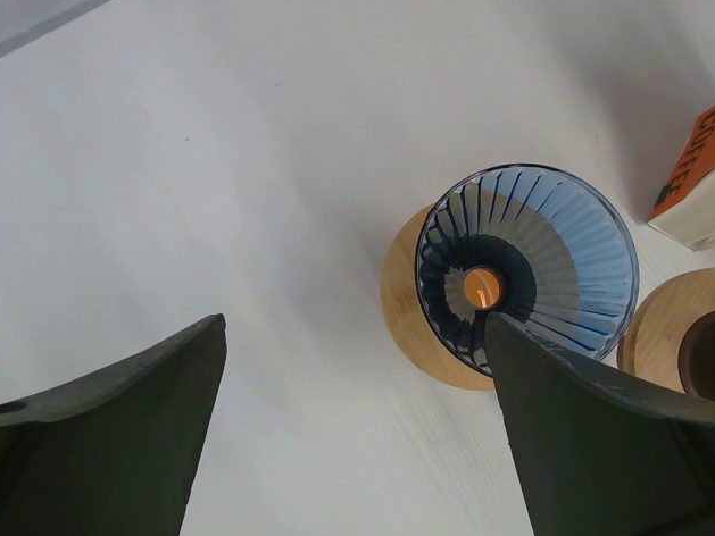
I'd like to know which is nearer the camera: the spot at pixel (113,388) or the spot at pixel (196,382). The spot at pixel (113,388).
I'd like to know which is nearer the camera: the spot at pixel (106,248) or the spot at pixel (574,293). The spot at pixel (574,293).
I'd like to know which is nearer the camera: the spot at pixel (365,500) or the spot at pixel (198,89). The spot at pixel (365,500).
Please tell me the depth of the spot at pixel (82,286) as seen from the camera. 0.42 metres.
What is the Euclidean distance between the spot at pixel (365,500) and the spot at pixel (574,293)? 0.27 metres.
